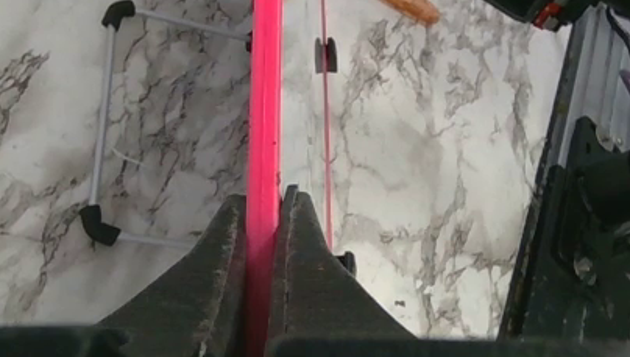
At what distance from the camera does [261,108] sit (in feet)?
0.41

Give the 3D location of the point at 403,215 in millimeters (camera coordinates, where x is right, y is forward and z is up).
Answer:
(66, 513, -27)

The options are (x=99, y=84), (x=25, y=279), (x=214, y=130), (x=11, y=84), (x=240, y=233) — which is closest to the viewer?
(x=240, y=233)

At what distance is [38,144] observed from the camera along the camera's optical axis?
36.1 centimetres

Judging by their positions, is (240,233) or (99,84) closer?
(240,233)

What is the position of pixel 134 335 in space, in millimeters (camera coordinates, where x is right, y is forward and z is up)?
(-19, 73, -17)

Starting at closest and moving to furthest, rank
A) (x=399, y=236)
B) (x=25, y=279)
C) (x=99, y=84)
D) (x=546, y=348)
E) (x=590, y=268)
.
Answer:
(x=546, y=348)
(x=25, y=279)
(x=99, y=84)
(x=399, y=236)
(x=590, y=268)

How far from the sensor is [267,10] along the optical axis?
0.446 feet

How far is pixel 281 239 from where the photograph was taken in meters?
0.11

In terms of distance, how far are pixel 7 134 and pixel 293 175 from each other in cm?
18.6

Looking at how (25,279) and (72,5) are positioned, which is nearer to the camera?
(25,279)

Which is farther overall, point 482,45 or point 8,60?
point 482,45

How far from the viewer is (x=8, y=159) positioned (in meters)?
0.35

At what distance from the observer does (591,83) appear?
2.482 feet

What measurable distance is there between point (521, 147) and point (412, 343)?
2.098 ft

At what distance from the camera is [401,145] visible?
54.0 cm

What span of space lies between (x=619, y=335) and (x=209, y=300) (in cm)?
62.0

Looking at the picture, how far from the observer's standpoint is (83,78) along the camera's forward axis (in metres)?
0.39

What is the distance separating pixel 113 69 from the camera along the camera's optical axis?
15.79 inches

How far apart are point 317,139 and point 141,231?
0.16m

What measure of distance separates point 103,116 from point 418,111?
280 millimetres

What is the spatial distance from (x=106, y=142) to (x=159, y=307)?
0.32 metres

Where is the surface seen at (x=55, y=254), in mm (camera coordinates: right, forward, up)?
(-134, 348, -39)
